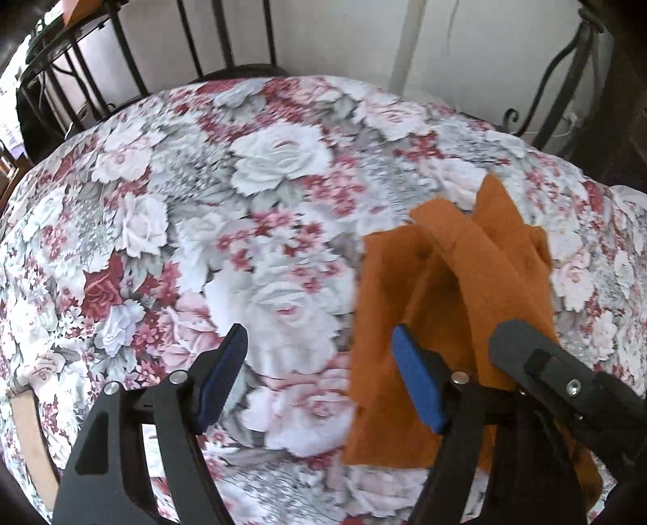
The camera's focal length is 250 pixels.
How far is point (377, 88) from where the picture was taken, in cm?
Approximately 27.6cm.
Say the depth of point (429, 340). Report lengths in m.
Close to 0.159m.
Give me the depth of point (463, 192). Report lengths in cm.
Roughly 20.2cm from the viewpoint.
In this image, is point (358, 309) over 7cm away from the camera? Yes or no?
Yes.
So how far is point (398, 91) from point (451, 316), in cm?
Roughly 49.0cm in a straight line.
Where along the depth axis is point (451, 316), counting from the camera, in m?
0.161m.
